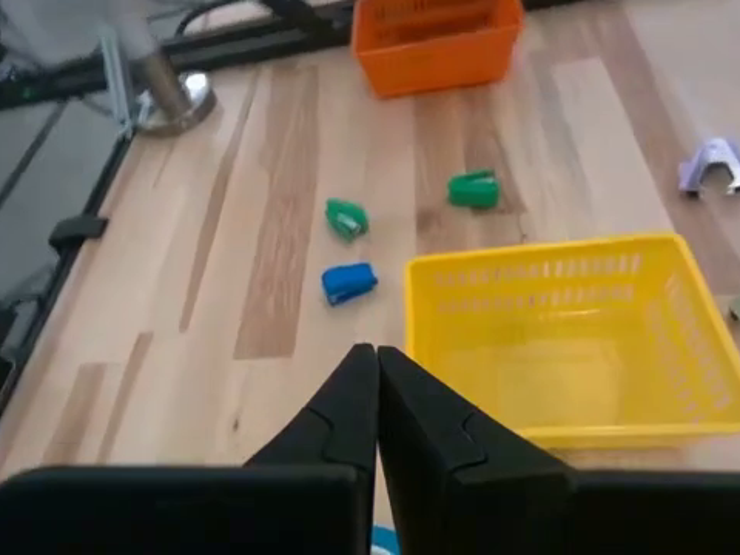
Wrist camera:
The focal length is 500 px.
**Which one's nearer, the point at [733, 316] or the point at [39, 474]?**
the point at [39, 474]

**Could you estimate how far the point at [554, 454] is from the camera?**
approximately 11.1 inches

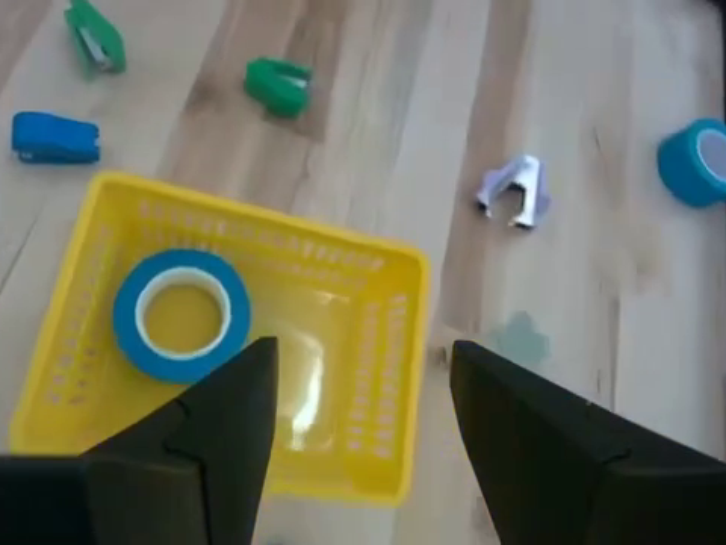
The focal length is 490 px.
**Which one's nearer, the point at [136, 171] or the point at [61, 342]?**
the point at [61, 342]

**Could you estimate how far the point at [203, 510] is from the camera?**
approximately 2.3 inches

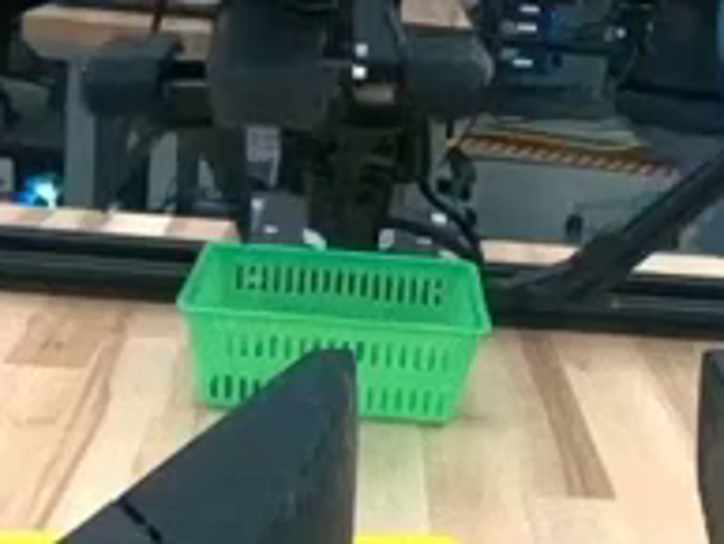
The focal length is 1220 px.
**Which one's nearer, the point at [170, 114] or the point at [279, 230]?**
the point at [170, 114]

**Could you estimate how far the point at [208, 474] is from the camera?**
approximately 3.2 inches

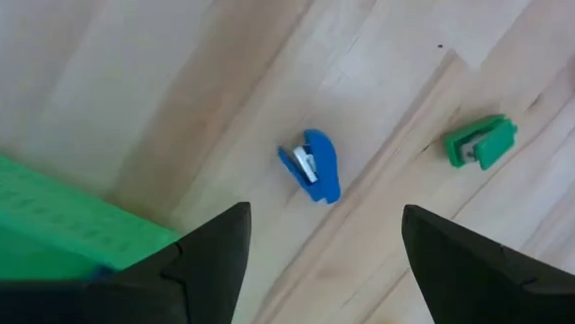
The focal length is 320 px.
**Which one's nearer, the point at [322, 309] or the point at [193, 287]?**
the point at [193, 287]

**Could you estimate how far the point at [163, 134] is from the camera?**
approximately 6.5 inches

